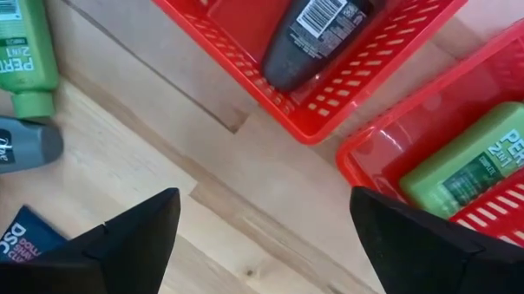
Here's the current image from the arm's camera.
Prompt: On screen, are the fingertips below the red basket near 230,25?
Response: yes

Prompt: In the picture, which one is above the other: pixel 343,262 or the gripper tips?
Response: the gripper tips

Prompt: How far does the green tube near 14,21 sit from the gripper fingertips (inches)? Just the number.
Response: 8

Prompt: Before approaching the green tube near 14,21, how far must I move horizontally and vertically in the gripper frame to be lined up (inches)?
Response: left by 6, up by 3

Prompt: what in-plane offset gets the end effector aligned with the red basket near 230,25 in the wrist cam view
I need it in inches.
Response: left by 1, up by 3

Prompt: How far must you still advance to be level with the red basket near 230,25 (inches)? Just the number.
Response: 4

